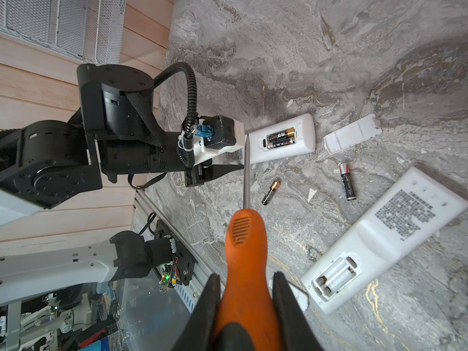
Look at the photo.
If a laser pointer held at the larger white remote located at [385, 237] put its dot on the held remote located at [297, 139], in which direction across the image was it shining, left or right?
Left.

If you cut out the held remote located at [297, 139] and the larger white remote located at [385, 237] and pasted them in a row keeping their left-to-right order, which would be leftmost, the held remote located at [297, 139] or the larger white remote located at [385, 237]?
The held remote.

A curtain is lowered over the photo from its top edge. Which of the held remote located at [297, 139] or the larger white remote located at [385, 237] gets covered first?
The held remote.

